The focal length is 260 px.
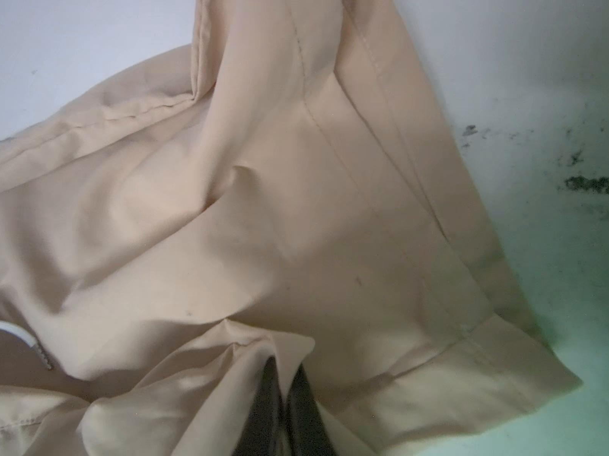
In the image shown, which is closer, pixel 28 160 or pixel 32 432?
pixel 32 432

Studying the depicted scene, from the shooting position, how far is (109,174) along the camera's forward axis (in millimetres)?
152

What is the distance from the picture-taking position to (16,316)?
145 mm

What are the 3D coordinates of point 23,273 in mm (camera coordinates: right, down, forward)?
(-174, 26, 145)

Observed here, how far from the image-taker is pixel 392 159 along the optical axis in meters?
0.147

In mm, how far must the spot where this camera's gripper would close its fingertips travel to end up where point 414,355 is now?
79

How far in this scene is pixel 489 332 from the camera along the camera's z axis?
0.137 metres

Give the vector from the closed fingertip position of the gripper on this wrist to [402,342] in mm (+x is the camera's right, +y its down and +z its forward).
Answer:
(59, 6, 44)

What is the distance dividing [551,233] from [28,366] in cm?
30.0

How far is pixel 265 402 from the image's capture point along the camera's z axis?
7.2 cm

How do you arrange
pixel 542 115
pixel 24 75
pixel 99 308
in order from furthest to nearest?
pixel 24 75 > pixel 542 115 > pixel 99 308

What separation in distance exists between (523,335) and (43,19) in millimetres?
395

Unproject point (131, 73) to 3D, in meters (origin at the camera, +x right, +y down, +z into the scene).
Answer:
(-0.120, -0.100, 0.165)

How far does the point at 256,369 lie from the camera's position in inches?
3.80

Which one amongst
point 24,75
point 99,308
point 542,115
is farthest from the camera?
point 24,75

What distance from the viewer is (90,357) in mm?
132

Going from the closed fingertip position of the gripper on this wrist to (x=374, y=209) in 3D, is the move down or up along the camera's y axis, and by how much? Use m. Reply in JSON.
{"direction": "up", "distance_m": 0.059}

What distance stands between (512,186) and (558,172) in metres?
0.023

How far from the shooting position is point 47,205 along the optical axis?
15.7 centimetres

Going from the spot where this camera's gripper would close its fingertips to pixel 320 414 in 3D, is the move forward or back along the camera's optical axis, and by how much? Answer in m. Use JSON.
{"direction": "back", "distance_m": 0.025}

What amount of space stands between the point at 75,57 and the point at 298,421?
0.908ft

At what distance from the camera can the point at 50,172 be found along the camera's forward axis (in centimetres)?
16.5

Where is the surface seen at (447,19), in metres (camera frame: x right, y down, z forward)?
(0.085, -0.118, 0.161)

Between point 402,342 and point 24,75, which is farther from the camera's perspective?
point 24,75

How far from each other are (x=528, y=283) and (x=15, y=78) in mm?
383

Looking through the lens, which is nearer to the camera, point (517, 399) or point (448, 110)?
point (517, 399)

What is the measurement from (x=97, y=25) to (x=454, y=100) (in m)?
0.266
